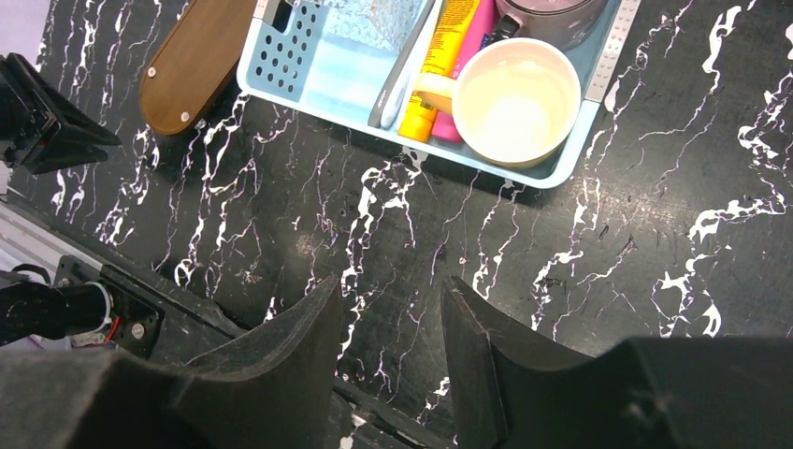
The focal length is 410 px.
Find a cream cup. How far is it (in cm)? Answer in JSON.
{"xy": [513, 102], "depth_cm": 26.6}
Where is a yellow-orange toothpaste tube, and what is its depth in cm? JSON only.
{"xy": [439, 48], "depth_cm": 35.9}
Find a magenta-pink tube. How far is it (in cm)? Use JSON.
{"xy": [472, 38], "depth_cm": 34.1}
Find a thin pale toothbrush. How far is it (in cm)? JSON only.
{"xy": [396, 100], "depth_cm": 38.6}
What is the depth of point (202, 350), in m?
0.486
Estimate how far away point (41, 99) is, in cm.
40.5
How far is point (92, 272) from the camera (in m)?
0.541
